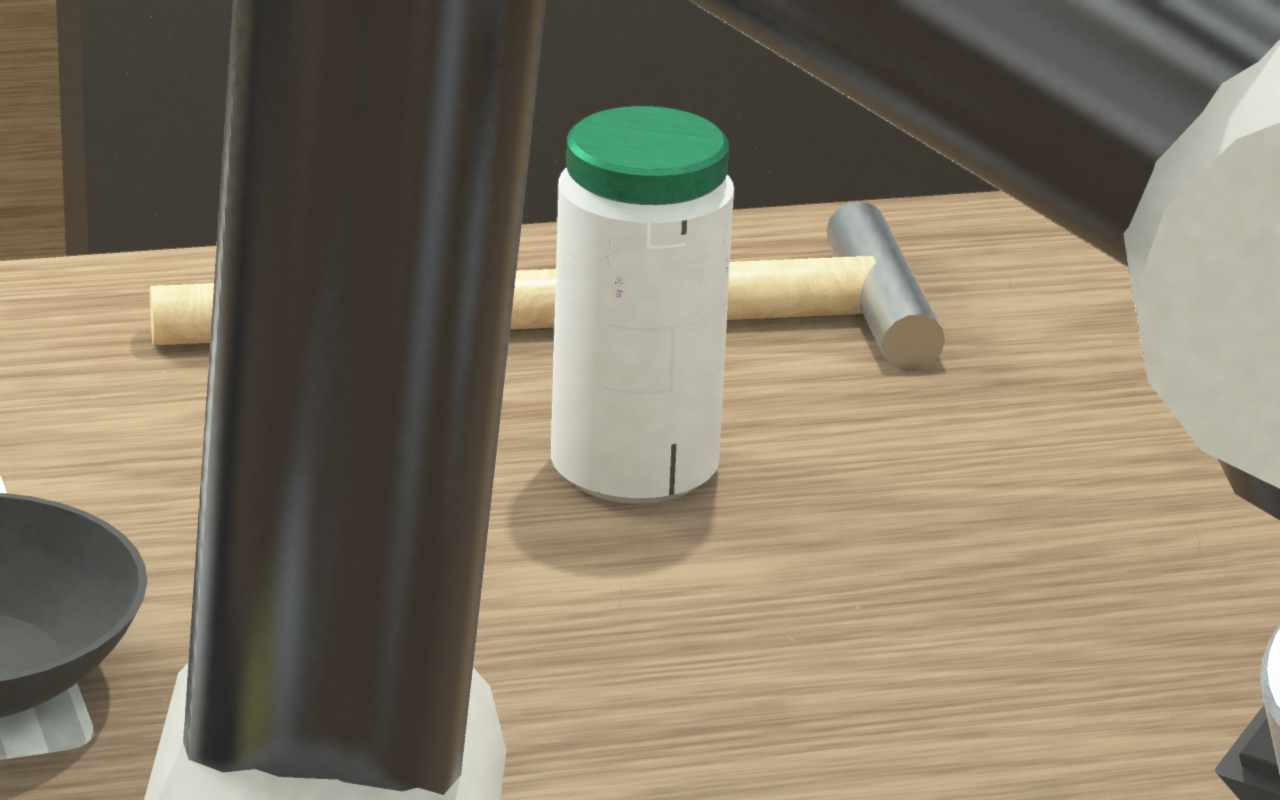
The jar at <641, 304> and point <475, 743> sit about 0.40 meters from each other.
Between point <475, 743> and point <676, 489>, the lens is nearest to point <475, 743>.
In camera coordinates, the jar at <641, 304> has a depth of 1.42 meters.
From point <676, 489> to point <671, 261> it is 0.10 meters.
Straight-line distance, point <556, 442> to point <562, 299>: 0.06 meters.
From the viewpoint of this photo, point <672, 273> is 1.42 meters away.
